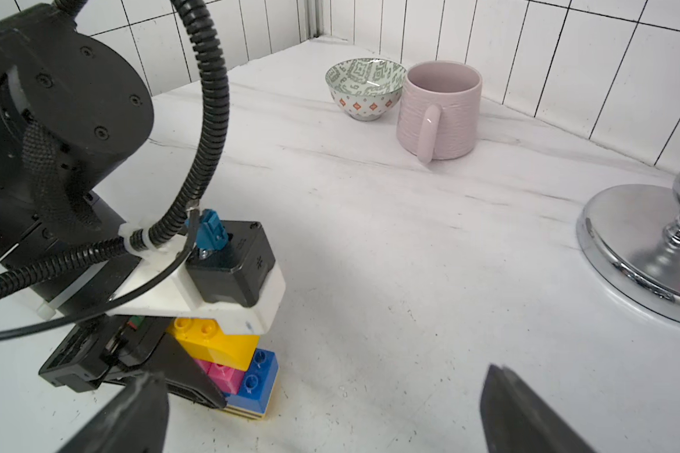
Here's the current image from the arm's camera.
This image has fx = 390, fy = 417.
the chrome stand at column 672, row 248 left or right of hand = right
the studded yellow brick left-right relation to gripper = left
sideways offset of the mug from fingertips (centimetres) = right: 13
axial distance tip to the mug (centimetres) = 37
